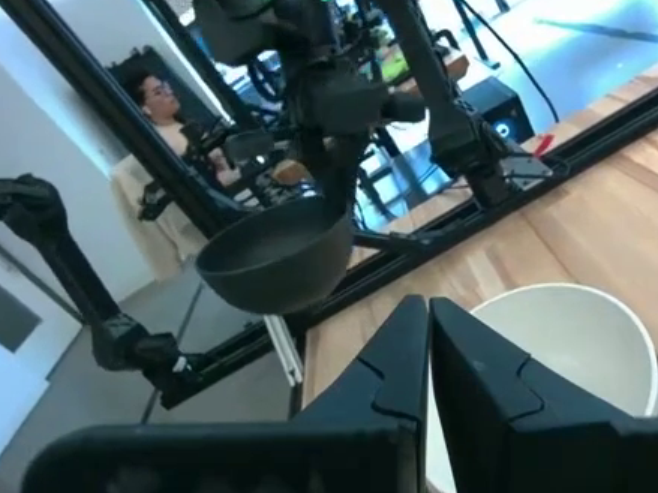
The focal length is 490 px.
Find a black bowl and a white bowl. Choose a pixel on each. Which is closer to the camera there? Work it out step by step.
Black bowl: at (272, 264), depth ≈ 38.0 cm
White bowl: at (565, 322), depth ≈ 32.4 cm
Depths: 32.4 < 38.0
Answer: white bowl
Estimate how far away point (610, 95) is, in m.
0.838
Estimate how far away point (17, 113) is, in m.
3.553
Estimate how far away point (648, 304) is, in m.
0.468
